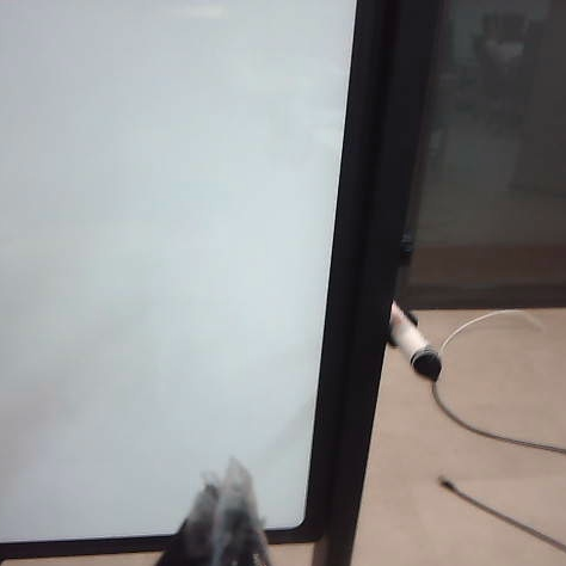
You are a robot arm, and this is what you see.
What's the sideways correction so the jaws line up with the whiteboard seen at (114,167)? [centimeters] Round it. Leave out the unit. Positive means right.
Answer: -8
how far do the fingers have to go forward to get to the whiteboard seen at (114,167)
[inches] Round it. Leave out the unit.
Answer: 8
